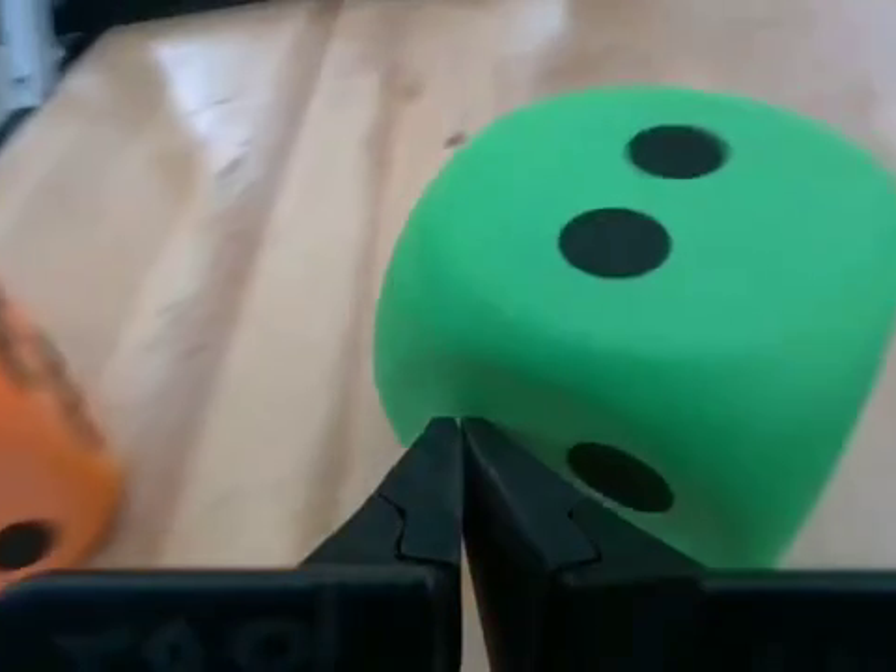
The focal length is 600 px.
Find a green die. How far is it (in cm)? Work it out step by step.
Pixel: (641, 301)
Edges: (419, 205), (871, 387)
Apparent span = √((871 − 419)² + (387 − 205)²) = 487 px
True span ≈ 7.6 cm
Distance from the camera = focal length × true span / apparent span = 600 × 7.6 / 487 = 9.4 cm
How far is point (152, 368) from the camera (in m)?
0.207
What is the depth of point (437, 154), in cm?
26.1
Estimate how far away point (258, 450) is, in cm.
17.8
